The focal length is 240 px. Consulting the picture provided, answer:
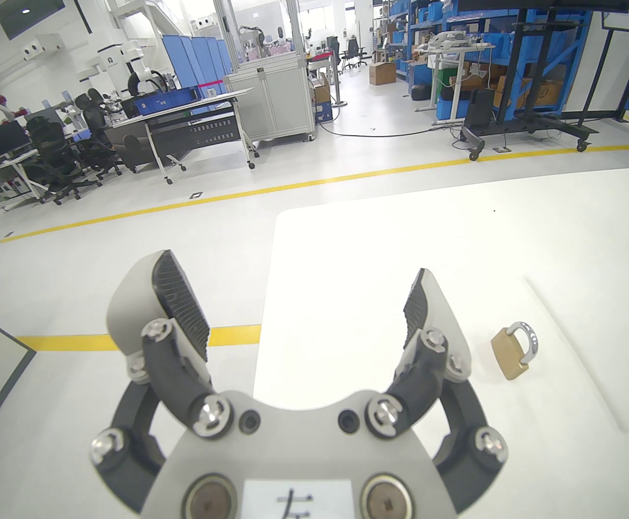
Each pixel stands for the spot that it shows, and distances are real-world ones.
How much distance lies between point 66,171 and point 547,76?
19.120 feet

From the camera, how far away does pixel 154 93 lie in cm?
251.0

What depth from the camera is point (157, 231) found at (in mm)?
1987

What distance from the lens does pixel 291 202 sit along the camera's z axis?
195.0 cm

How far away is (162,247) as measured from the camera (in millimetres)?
1801

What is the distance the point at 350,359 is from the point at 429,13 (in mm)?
4350

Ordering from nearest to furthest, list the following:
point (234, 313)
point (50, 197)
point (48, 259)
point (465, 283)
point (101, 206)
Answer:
point (465, 283), point (234, 313), point (48, 259), point (101, 206), point (50, 197)

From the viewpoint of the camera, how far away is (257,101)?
8.967 feet

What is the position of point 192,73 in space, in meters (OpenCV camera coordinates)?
(-2.244, -3.686, 4.434)

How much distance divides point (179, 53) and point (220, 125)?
3.18m

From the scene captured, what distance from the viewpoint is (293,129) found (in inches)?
116.28

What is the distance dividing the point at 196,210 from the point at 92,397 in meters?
1.55

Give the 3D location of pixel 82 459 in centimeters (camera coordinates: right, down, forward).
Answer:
(-92.7, 82.4, 85.8)

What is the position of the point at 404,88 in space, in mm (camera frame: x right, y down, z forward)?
(1767, -3095, 4078)

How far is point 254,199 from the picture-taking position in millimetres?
2086

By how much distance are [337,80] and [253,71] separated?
7.043 ft

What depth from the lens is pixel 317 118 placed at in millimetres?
3427

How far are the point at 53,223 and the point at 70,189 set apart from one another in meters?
0.91

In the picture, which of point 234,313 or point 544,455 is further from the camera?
point 234,313

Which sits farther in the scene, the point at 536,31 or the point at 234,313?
the point at 536,31

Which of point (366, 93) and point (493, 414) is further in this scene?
point (366, 93)

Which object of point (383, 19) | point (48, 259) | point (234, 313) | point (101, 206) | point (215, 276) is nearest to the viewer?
point (234, 313)

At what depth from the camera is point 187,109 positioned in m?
2.24
